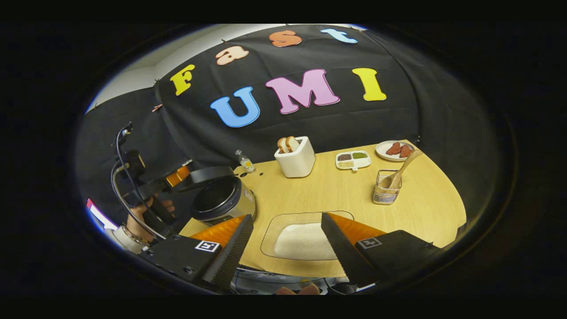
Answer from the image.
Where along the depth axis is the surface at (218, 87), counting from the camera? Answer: I'd estimate 62.3 cm.
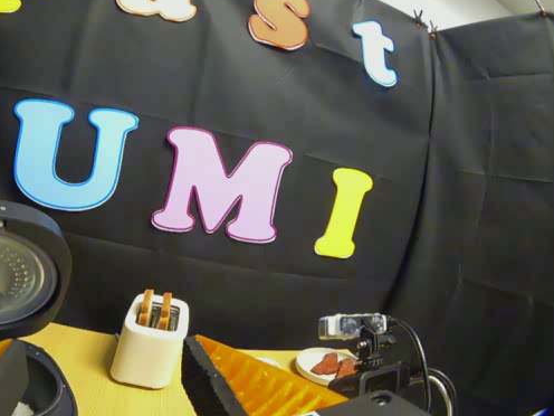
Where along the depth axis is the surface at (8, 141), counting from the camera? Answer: I'd estimate 73.0 cm.
